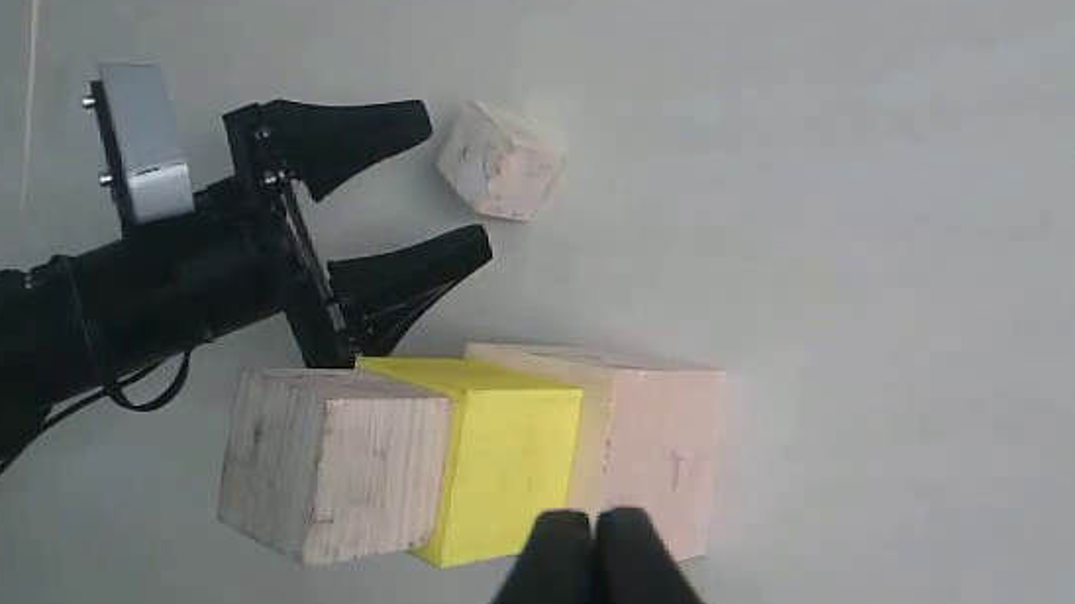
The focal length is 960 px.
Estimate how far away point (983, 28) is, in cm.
36.6
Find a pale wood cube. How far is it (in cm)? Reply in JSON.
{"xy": [652, 414], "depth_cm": 39.1}
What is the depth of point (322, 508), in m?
0.29
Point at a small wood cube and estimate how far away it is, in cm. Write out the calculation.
Pixel: (334, 473)
Edge pixels: (229, 451), (440, 486)
Size in pixels = sqrt((440 - 229)**2 + (486 - 451)**2) = 214 px
Actual size ~ 7.0 cm
Depth = focal length * actual size / size in pixels = 960 * 7.0 / 214 = 31.4 cm
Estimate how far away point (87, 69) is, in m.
0.83
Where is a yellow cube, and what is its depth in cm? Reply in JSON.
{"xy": [516, 420], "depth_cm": 35.1}
